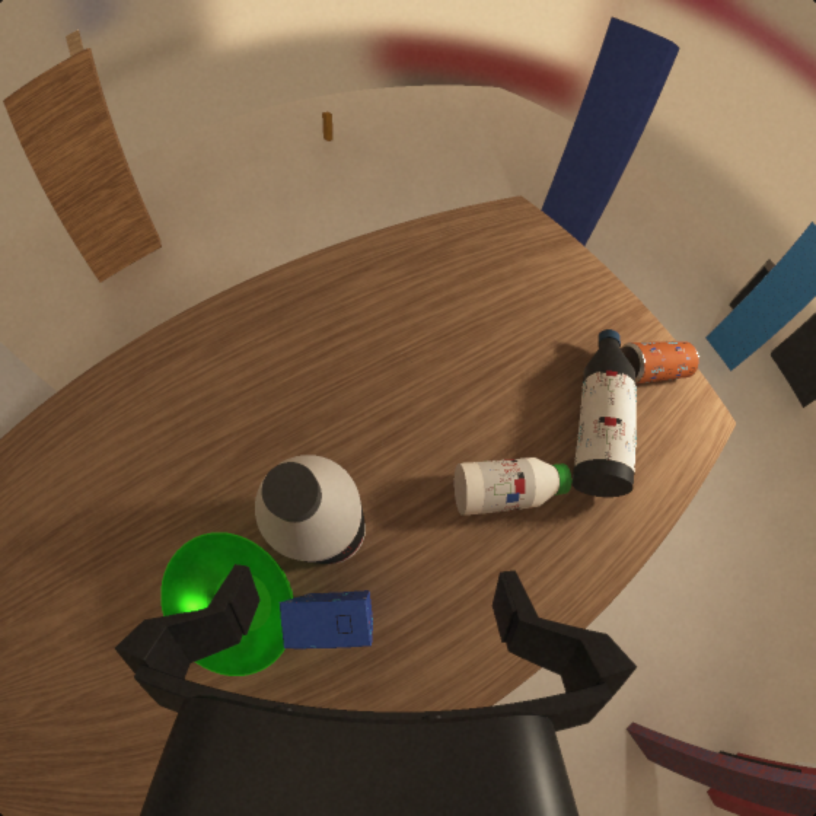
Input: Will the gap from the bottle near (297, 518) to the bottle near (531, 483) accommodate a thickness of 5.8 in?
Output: Nope
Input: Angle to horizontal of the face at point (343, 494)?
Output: 55 deg
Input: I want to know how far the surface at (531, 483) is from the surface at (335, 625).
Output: 7.8 in
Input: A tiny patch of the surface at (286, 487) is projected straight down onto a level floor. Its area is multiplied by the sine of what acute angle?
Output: 90 deg
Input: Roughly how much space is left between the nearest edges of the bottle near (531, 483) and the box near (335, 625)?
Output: 4.1 in
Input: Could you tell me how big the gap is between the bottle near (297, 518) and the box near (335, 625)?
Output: 1.0 in
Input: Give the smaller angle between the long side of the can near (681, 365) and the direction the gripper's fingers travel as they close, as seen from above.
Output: 9 deg
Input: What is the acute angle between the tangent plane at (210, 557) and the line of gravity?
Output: 40 deg
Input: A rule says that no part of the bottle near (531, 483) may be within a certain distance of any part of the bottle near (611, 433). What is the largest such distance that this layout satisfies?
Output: 0.3 in
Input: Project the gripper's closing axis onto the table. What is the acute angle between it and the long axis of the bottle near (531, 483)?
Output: 4 deg
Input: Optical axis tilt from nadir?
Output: 26 deg
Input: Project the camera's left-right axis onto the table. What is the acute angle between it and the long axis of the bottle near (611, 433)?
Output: 71 deg
